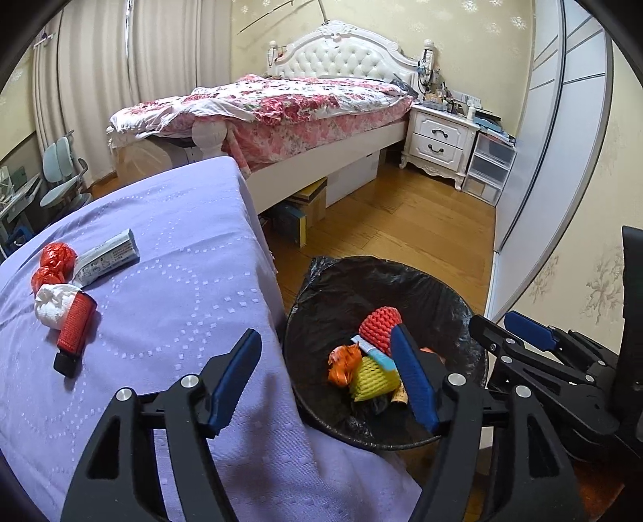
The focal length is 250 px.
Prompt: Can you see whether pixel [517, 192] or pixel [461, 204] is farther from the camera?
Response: Pixel [461, 204]

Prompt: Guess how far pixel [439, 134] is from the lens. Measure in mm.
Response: 1459mm

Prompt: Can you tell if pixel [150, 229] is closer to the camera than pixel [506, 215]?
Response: Yes

